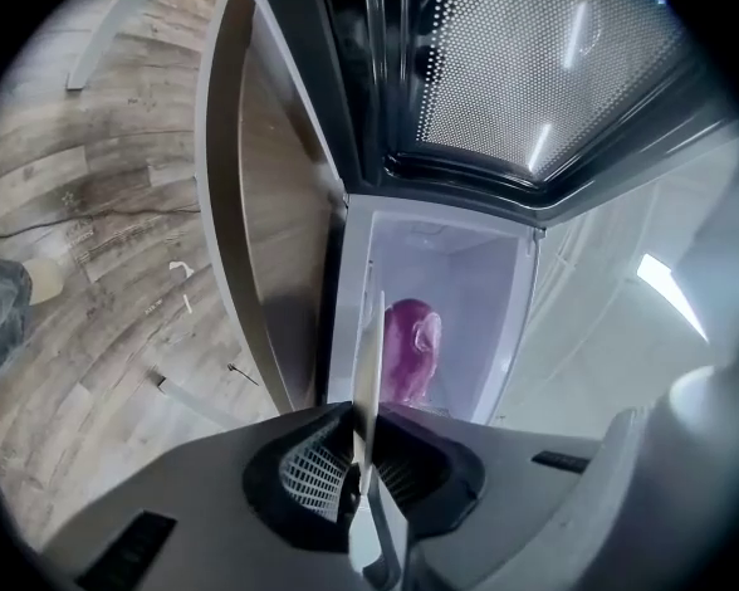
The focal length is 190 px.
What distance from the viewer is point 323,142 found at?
118mm

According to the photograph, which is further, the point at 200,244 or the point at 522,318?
the point at 200,244

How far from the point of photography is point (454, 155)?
0.13 m

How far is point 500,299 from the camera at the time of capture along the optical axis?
0.706 ft

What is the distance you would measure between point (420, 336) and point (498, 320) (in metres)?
0.14

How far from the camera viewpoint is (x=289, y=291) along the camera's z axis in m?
0.14

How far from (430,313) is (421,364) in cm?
4.2

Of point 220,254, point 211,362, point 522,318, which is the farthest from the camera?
point 211,362

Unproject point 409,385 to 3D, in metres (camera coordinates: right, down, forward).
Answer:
(0.032, 0.072, 0.142)

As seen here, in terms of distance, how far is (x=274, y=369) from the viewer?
0.452 feet

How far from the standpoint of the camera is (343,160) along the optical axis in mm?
139

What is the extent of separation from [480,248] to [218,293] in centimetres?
109.6

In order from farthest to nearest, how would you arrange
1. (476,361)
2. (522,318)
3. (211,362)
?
(211,362), (476,361), (522,318)

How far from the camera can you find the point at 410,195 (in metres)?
0.18

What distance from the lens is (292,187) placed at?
4.67 inches

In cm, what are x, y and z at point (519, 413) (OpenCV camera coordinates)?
(249.7, 190.8, 234.0)

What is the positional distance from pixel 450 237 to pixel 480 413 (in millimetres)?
304

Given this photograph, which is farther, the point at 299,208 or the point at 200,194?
the point at 299,208

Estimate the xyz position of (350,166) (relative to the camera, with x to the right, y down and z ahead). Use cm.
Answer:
(-1.6, -11.2, 14.7)

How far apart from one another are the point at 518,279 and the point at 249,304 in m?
0.27

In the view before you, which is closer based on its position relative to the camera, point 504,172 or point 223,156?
point 223,156

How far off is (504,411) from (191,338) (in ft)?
12.99

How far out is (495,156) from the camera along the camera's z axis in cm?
11.9
